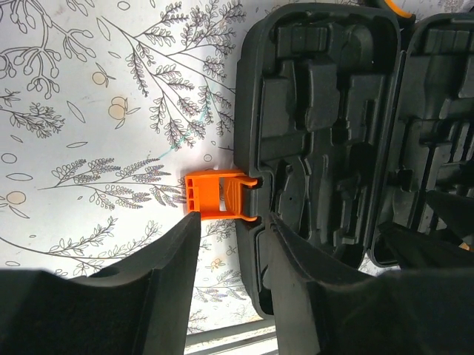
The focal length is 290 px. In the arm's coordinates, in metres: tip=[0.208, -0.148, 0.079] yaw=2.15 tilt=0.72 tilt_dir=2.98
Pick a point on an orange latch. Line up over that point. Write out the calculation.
Orange latch: at (203, 199)
Spot straight below the gripper: (186, 180)
Error right in the image ~ 0.010 m
Error up in the image ~ -0.015 m
Image right, in the arm's axes = (cos(yaw), sin(yaw)) = (cos(2.15), sin(2.15)) = (-0.547, 0.837)
Image up, in the arm's axes = (-sin(yaw), cos(yaw)) = (-0.837, -0.547)
Move = error right * image right + error up * image up = 0.010 * (-0.547, 0.837) + (-0.015) * (-0.837, -0.547) = (0.007, 0.017) m
Goal = tip + move = (0.208, -0.148) + (0.007, 0.017) = (0.215, -0.131) m
Length of the move = sqrt(0.007**2 + 0.017**2) = 0.018 m
Already lined up (within 0.02 m)? 0.018 < 0.02, so yes
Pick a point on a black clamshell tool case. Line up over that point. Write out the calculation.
Black clamshell tool case: at (354, 107)
Spot straight below the gripper: (186, 180)
Error right in the image ~ 0.138 m
Error up in the image ~ 0.043 m
Image right, in the arm's axes = (cos(yaw), sin(yaw)) = (cos(2.15), sin(2.15)) = (-0.547, 0.837)
Image up, in the arm's axes = (-sin(yaw), cos(yaw)) = (-0.837, -0.547)
Move = error right * image right + error up * image up = 0.138 * (-0.547, 0.837) + 0.043 * (-0.837, -0.547) = (-0.111, 0.092) m
Goal = tip + move = (0.208, -0.148) + (-0.111, 0.092) = (0.097, -0.056) m
Length of the move = sqrt((-0.111)**2 + 0.092**2) = 0.144 m
Already lined up (within 0.02 m)? 0.144 >= 0.02, so no
